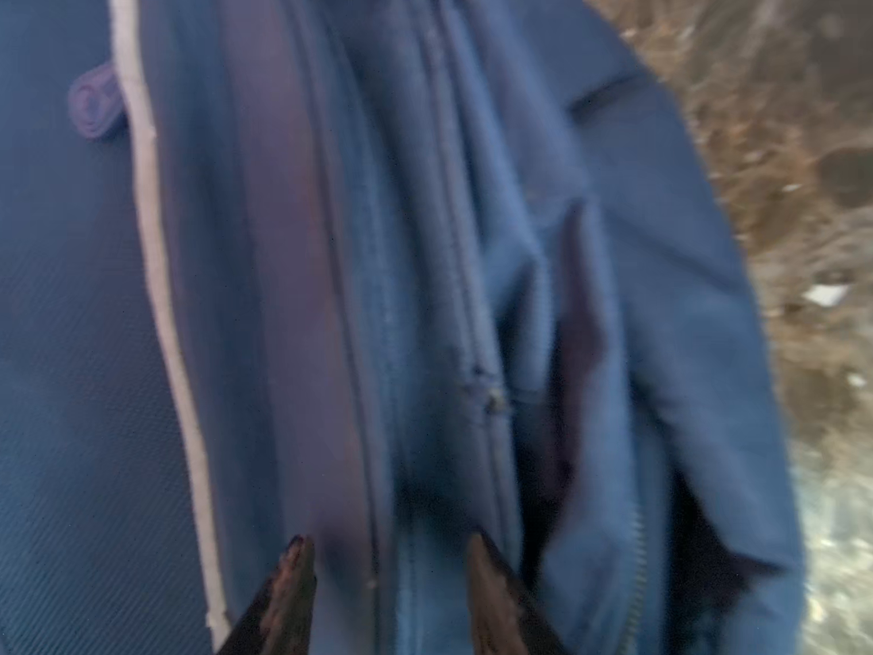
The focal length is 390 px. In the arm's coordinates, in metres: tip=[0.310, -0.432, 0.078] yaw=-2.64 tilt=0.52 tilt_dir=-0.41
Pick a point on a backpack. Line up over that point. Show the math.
Backpack: at (26, 300)
Going straight down, the gripper lands at: (389, 554)
Offset right in the picture: about -0.128 m
Offset up in the picture: about 0.059 m
Picture right, in the arm's axes = (cos(yaw), sin(yaw)) = (cos(-2.64), sin(-2.64)) = (-0.877, -0.481)
Picture up, in the arm's axes = (-sin(yaw), cos(yaw)) = (0.481, -0.877)
Move = offset right * picture right + offset up * picture up = -0.128 * (-0.877, -0.481) + 0.059 * (0.481, -0.877) = (0.141, 0.010) m
Target = tip + move = (0.310, -0.432) + (0.141, 0.010) = (0.451, -0.422) m
Length of the move = sqrt(0.141^2 + 0.010^2) = 0.141 m
Lined up to begin with (within 0.02 m)? 0.141 >= 0.02, so no
